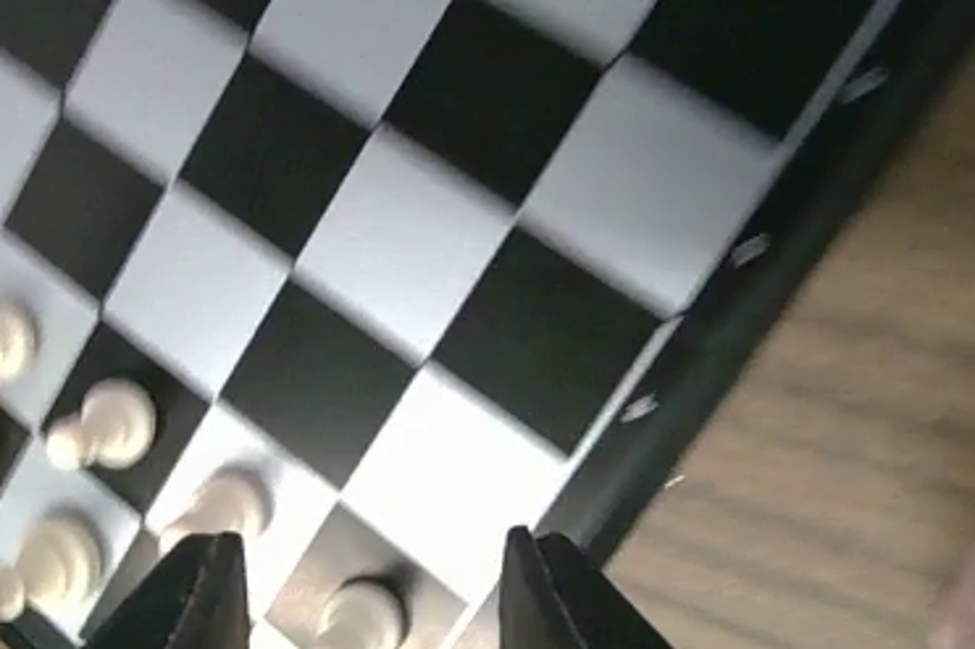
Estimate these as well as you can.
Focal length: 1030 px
check: width of the white pawn at pixel <111, 434> < 34 millimetres? Reply YES or NO. -> YES
How far is the white pawn at pixel <111, 434> from where the picture was taken? -> 203 millimetres
What is the longest measurement of the white pawn at pixel <111, 434>? -> 22 millimetres
What's the distance to the board at pixel <387, 9> from the camera position? -> 191 millimetres
